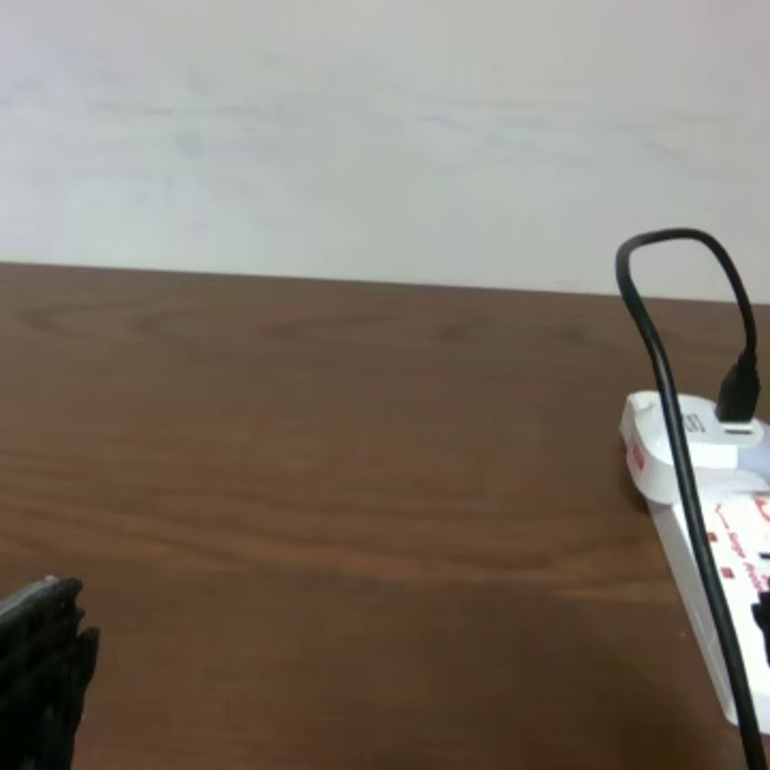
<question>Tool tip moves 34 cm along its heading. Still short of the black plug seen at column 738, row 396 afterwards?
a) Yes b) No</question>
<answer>b) No</answer>
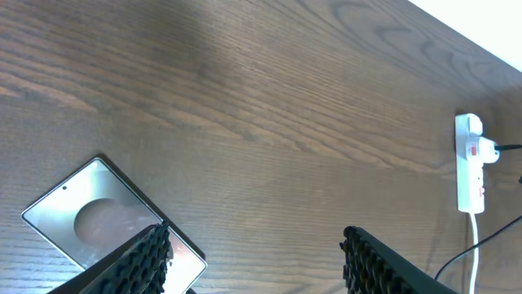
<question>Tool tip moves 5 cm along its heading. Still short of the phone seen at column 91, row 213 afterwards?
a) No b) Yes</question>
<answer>b) Yes</answer>
